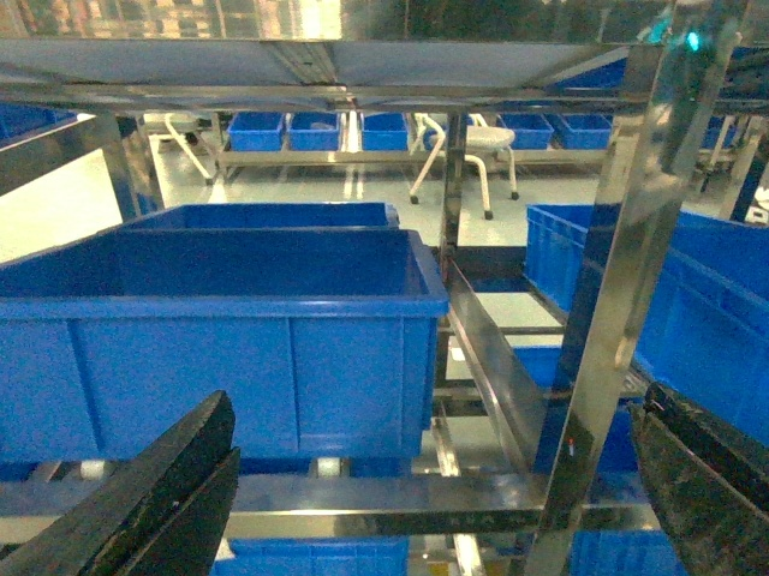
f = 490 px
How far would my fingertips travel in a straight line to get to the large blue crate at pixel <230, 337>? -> 35.2 centimetres
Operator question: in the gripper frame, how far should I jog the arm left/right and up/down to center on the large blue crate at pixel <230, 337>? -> 14.9 centimetres left; 17.1 centimetres down
